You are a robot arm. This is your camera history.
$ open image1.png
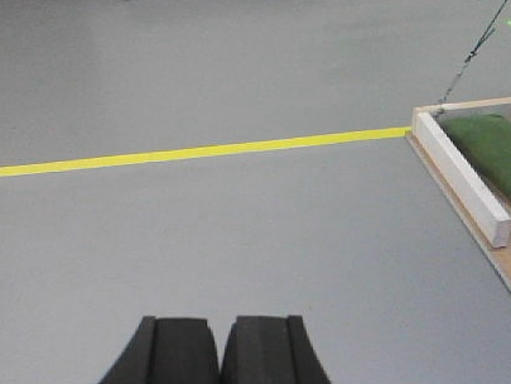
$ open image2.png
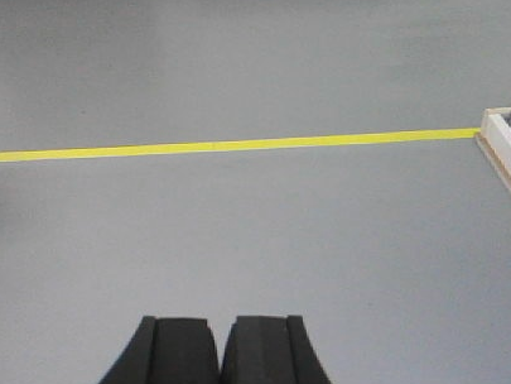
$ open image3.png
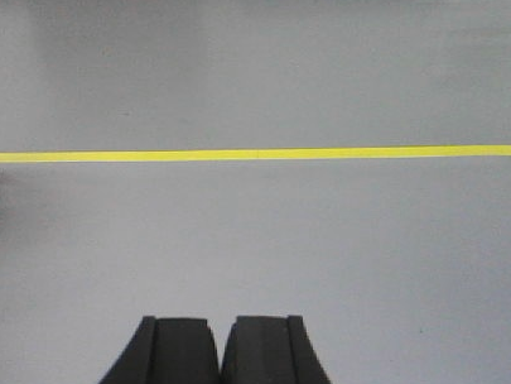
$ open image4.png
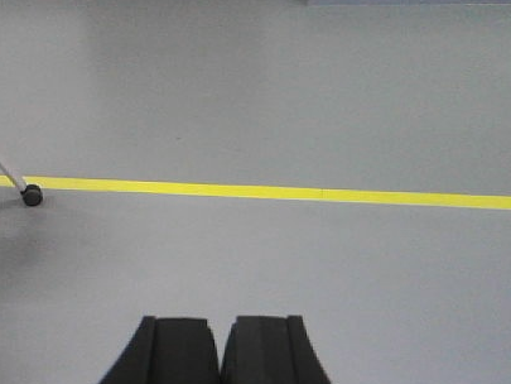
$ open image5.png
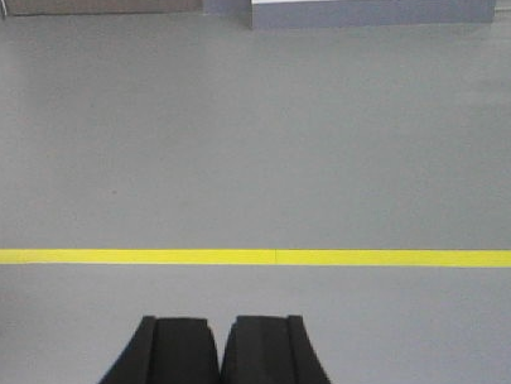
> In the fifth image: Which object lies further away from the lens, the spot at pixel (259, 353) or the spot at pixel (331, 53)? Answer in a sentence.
Checking the spot at pixel (259, 353) against the spot at pixel (331, 53), the farther from the camera turns out to be the spot at pixel (331, 53).
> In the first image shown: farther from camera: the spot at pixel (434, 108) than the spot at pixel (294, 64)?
Nope
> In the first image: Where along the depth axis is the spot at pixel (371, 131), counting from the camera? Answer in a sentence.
The spot at pixel (371, 131) lies at roughly 1.92 metres from the camera.
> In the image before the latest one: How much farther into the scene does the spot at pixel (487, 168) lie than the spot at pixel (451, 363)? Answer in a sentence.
The depth offset of the spot at pixel (487, 168) relative to the spot at pixel (451, 363) is 0.53 metres.
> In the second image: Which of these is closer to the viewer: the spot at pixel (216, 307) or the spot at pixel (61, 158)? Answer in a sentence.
The nearer to the camera, of the spot at pixel (216, 307) and the spot at pixel (61, 158), is the spot at pixel (216, 307).
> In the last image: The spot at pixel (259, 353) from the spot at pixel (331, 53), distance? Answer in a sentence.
The distance from the spot at pixel (259, 353) to the spot at pixel (331, 53) is 2.39 metres.
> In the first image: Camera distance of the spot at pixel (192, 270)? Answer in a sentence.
The spot at pixel (192, 270) appears at a camera distance of 1.43 metres.
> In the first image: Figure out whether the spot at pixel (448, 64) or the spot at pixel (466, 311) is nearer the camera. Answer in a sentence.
Of the spot at pixel (448, 64) and the spot at pixel (466, 311), the one nearer the lens is the spot at pixel (466, 311).
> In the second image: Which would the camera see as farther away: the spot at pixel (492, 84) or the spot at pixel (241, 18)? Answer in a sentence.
Between the spot at pixel (492, 84) and the spot at pixel (241, 18), the object deeper in the scene is the spot at pixel (241, 18).
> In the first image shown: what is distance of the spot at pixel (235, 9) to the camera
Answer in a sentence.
The distance from the camera to the spot at pixel (235, 9) is 2.83 metres.
